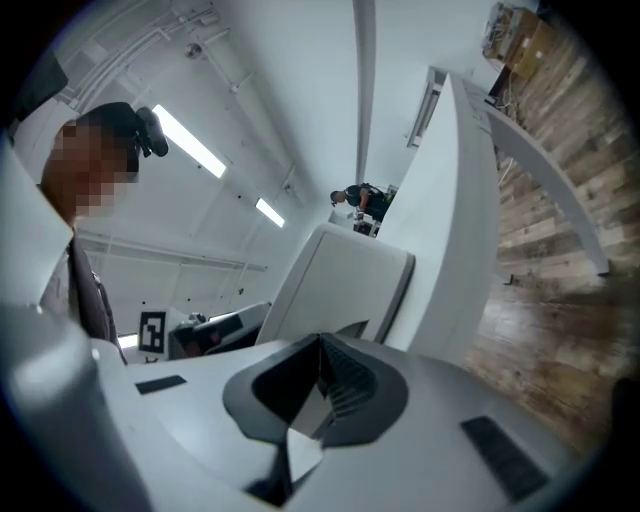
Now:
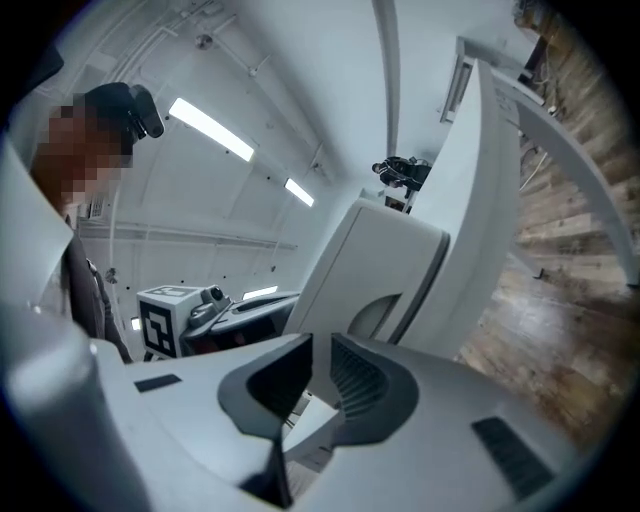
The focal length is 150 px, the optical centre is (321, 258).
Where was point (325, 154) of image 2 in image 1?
[297, 176]
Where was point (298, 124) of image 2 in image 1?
[272, 145]
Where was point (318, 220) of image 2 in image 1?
[288, 242]
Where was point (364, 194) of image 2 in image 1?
[334, 217]
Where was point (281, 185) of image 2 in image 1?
[252, 205]
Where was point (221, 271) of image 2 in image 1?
[185, 293]
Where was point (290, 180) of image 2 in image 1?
[261, 200]
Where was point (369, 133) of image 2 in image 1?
[340, 158]
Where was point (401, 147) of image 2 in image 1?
[369, 171]
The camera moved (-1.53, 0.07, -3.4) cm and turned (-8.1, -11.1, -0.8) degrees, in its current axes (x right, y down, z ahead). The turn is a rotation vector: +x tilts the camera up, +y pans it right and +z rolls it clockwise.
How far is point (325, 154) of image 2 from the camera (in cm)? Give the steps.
In image 1: (297, 176)
Lens distortion: too large to triangulate
Depth ≈ 354.1 cm
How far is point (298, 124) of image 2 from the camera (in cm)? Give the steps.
In image 1: (272, 145)
Lens distortion: too large to triangulate
Depth ≈ 233.3 cm
